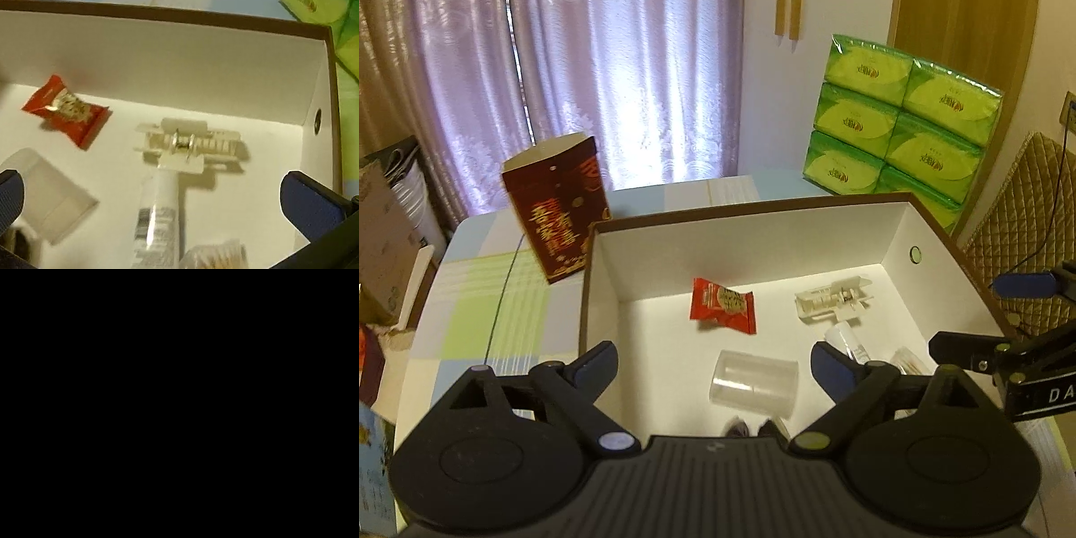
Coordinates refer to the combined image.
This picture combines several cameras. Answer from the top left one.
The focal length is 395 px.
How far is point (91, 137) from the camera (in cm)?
36.5
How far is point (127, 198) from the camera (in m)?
0.316
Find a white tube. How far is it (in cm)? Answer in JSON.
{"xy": [159, 221], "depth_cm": 27.4}
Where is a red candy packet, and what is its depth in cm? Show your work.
Location: (67, 110)
Edges: (37, 90), (99, 132)
Apparent span = sqrt((99 - 37)^2 + (132 - 90)^2) = 75 px
True span ≈ 7.1 cm
Depth = focal length * true span / apparent span = 395 * 7.1 / 75 = 37.4 cm
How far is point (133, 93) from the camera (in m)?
0.380
